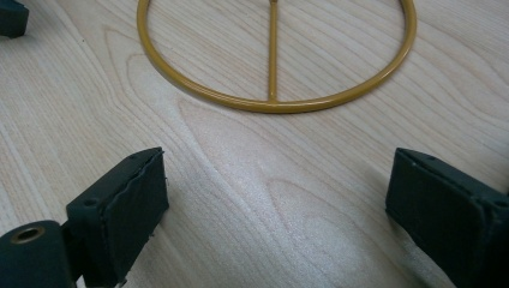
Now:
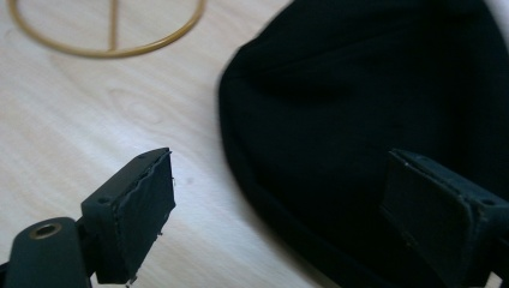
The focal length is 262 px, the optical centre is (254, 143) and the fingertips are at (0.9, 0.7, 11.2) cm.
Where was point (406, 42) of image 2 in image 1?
out of view
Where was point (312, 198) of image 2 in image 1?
out of view
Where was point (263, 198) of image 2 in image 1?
out of view
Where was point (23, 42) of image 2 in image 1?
[147, 74]
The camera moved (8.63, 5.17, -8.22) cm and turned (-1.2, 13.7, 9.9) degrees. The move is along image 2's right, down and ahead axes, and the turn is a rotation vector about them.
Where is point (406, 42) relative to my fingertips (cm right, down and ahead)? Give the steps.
Same point in image 1: out of view, so can't triangulate
Depth by eye ~ 14.1 cm
Right of the camera = (x - centre x) * depth / focal length = (406 - 254) * 14.1 / 262 = 8.2 cm
Down from the camera = (y - centre y) * depth / focal length = (42 - 143) * 14.1 / 262 = -5.4 cm
From the fingertips = (right, down, depth) - fingertips = (8.2, -5.4, 14.1) - (0.9, 0.7, 11.2) = (7.3, -6.1, 2.9) cm
If I closed now, would that point be between the fingertips? no
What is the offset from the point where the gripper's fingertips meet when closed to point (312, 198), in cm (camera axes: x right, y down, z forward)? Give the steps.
Same point in image 1: out of view, so can't triangulate
Depth by eye ~ 14.7 cm
Right of the camera = (x - centre x) * depth / focal length = (312 - 254) * 14.7 / 262 = 3.3 cm
Down from the camera = (y - centre y) * depth / focal length = (198 - 143) * 14.7 / 262 = 3.1 cm
From the fingertips = (right, down, depth) - fingertips = (3.3, 3.1, 14.7) - (0.9, 0.7, 11.2) = (2.4, 2.4, 3.5) cm
If I closed now, would that point be between the fingertips? no
